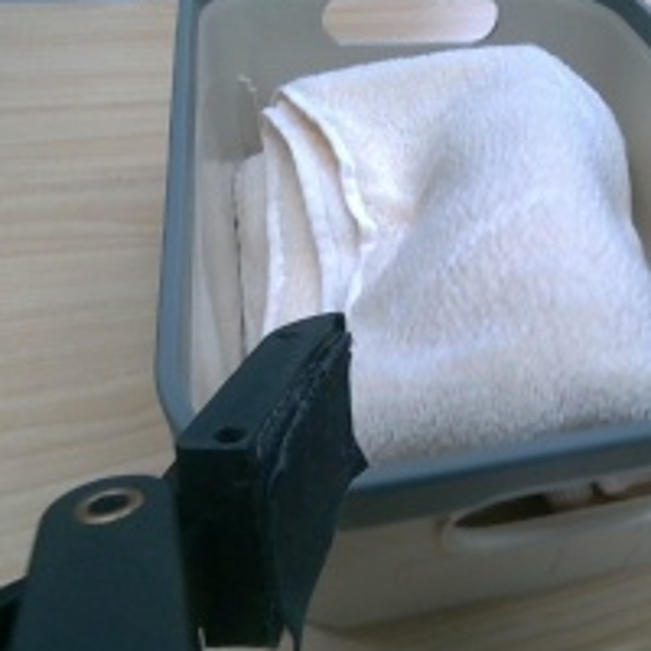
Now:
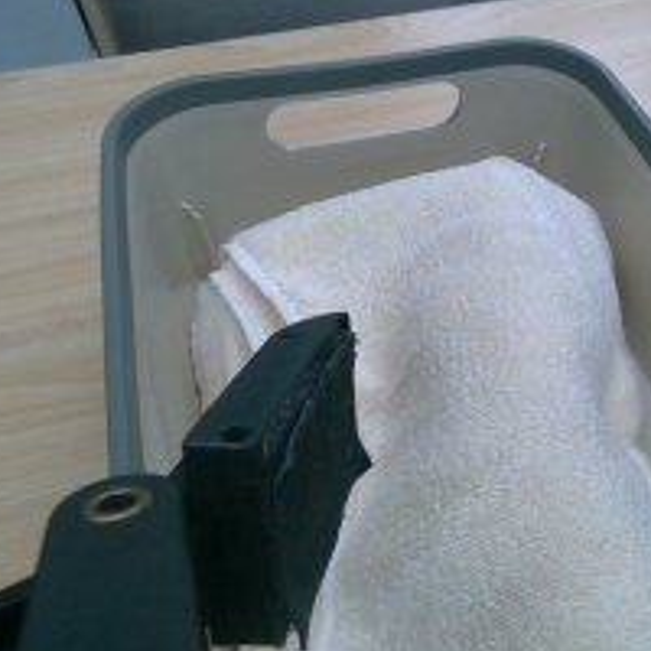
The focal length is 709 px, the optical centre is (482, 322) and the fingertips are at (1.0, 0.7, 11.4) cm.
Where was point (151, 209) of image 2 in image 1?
[214, 77]
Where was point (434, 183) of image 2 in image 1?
[470, 55]
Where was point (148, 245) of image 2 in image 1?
[208, 111]
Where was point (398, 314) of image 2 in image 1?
[428, 147]
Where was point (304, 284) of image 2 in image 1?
[346, 120]
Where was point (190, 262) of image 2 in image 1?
[240, 133]
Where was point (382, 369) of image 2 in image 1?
[407, 188]
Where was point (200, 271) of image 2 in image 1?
[248, 147]
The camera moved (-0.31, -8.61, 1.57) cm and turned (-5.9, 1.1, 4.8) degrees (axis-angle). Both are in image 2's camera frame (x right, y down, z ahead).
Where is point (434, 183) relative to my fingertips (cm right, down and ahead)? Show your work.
Same point in image 1: (470, 55)
Lens distortion: small
Without the rotation = (470, 55) rotated by (5.9, -1.1, -4.8) degrees = (429, -30)
Disparity in y = -30 - 183 = -213 px
Pixels from centre = -30 - 322 = -352 px
Depth = (focal length * move down - pixels from centre * move ahead) / disparity = (709 * (-8.61) - (-352) * 1.57) / (-213) = (-6104.49 - (-552.64)) / (-213) = -5551.85 / (-213) = 26.1 cm
Right of the camera = (x - centre x) * depth / focal length = (434 - 482) * 26.1 / 709 = -1.8 cm
Down from the camera = (y - centre y) * depth / focal length = (183 - 322) * 26.1 / 709 = -5.1 cm
Offset = (right, down, depth) - fingertips = (-1.8, -5.1, 26.1) - (1.0, 0.7, 11.4) = (-2.8, -5.8, 14.7) cm
Would closing now pinch that exact spot? no
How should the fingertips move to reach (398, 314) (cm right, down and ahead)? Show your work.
Same point in image 1: (428, 147)
Lens distortion: small
Without the rotation = (428, 147) rotated by (5.9, -1.1, -4.8) degrees = (394, 73)
Disparity in y = 73 - 314 = -241 px
Pixels from centre = 73 - 322 = -249 px
Depth = (focal length * move down - pixels from centre * move ahead) / disparity = (709 * (-8.61) - (-249) * 1.57) / (-241) = (-6104.49 - (-390.93)) / (-241) = -5713.56 / (-241) = 23.7 cm
Right of the camera = (x - centre x) * depth / focal length = (398 - 482) * 23.7 / 709 = -2.8 cm
Down from the camera = (y - centre y) * depth / focal length = (314 - 322) * 23.7 / 709 = -0.3 cm
Offset = (right, down, depth) - fingertips = (-2.8, -0.3, 23.7) - (1.0, 0.7, 11.4) = (-3.8, -1.0, 12.3) cm
Would closing now pinch that exact spot? no
